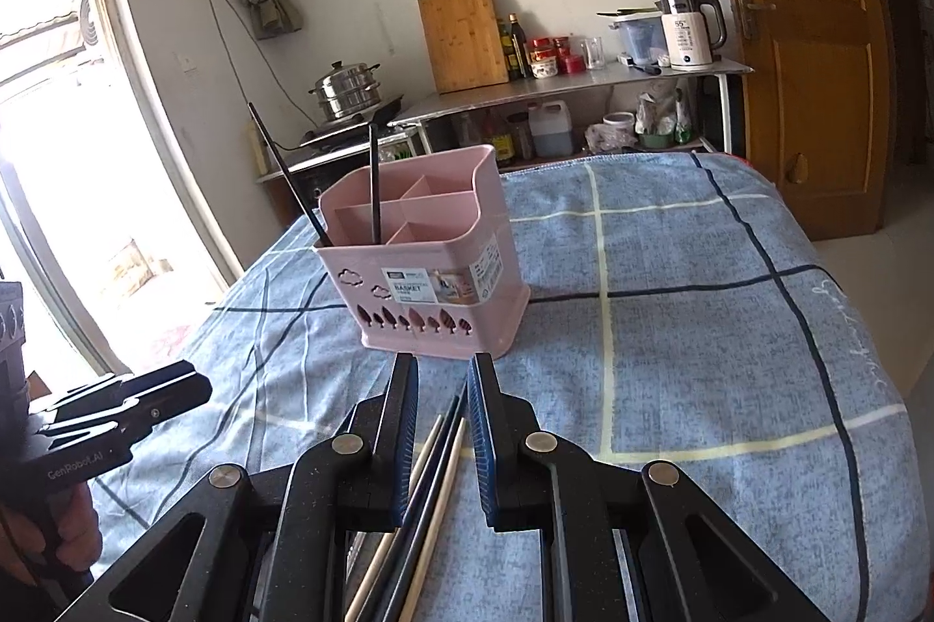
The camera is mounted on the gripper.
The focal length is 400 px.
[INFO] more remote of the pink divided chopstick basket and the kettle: the kettle
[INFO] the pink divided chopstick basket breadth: 15.2 centimeters
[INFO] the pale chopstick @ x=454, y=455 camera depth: 23.8 centimeters
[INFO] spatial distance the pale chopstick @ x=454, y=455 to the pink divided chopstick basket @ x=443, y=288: 11.6 centimeters
